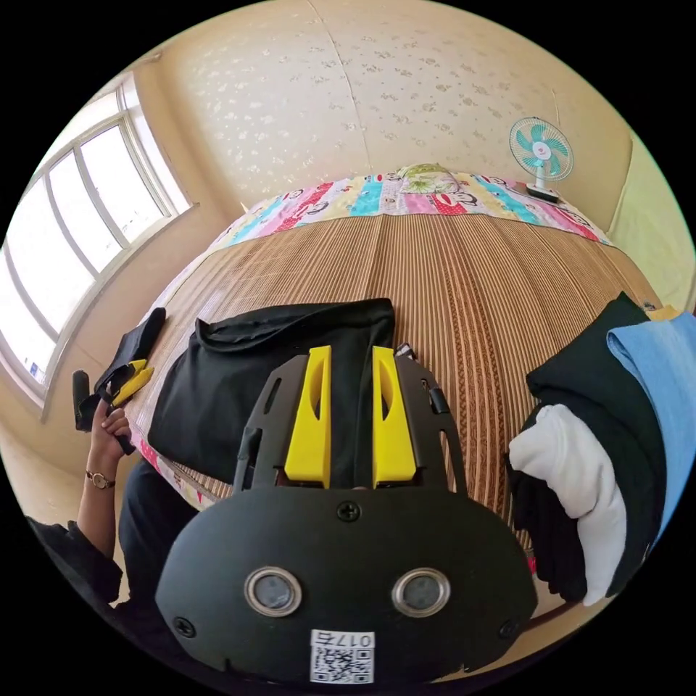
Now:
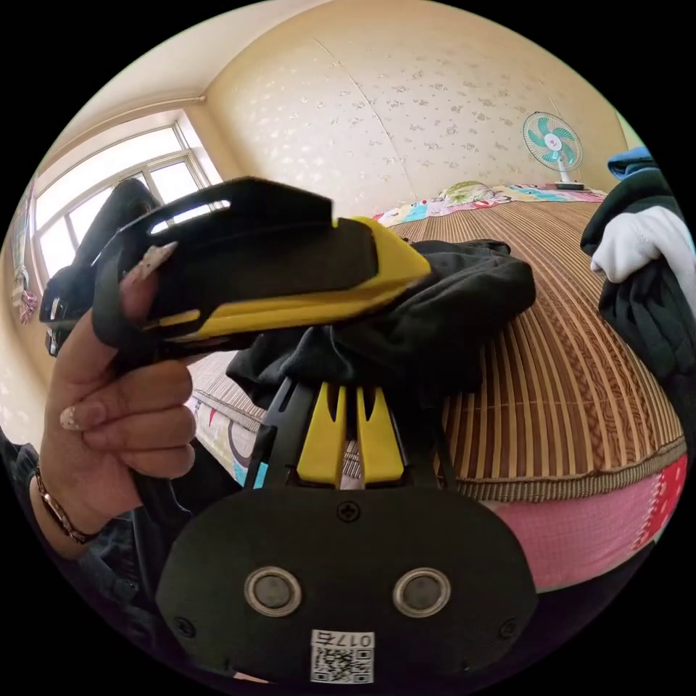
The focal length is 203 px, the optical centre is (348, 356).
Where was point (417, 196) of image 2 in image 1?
[372, 168]
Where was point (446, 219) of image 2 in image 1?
[401, 226]
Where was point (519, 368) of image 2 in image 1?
hidden
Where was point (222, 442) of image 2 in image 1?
hidden
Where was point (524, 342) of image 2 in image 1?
hidden
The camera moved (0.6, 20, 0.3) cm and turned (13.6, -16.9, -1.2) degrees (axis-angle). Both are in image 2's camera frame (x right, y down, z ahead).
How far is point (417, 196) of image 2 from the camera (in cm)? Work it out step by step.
Match in image 1: (372, 168)
Lens distortion: too large to triangulate
Depth ≈ 119.7 cm
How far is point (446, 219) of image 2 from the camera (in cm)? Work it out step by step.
Match in image 1: (401, 226)
Lens distortion: too large to triangulate
Depth ≈ 56.6 cm
